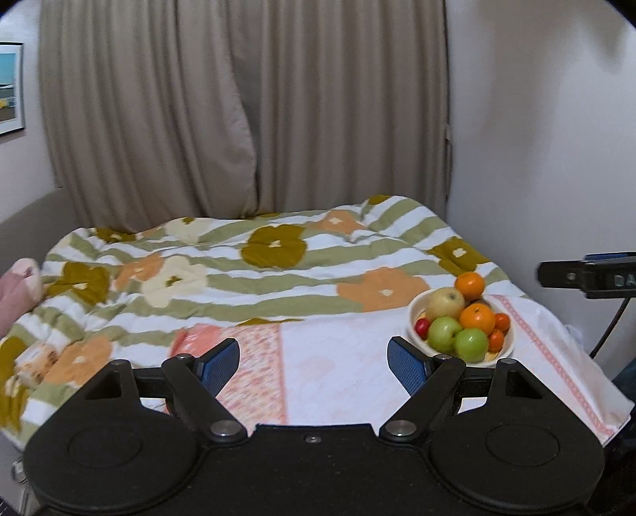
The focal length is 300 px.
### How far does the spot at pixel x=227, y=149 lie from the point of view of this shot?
approximately 1.17m

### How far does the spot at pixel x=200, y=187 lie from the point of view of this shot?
approximately 1.31m

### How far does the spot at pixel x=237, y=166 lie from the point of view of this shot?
approximately 1.21m

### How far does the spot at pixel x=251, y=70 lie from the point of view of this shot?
approximately 1.11m

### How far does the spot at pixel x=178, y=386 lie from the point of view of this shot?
approximately 0.08m

